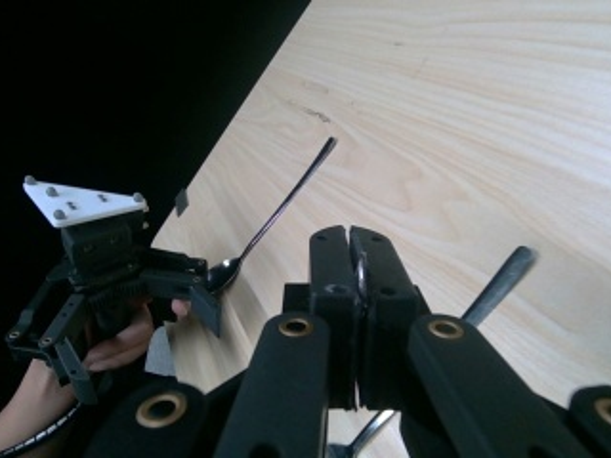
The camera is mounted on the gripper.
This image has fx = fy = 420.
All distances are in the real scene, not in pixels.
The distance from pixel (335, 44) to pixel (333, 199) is 19.7 centimeters.
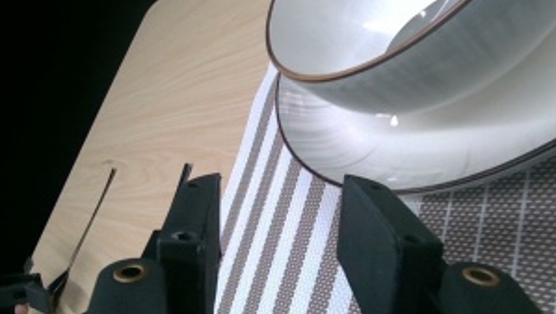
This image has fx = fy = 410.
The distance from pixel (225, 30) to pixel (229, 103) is 11.9 centimeters.
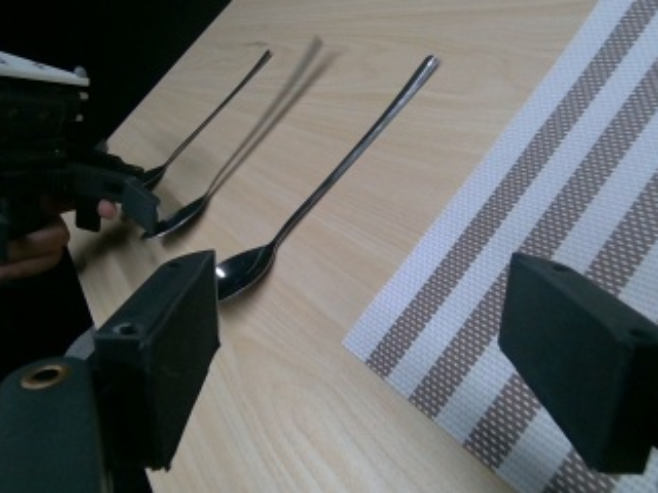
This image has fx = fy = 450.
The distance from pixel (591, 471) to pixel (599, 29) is 17.3 centimeters.
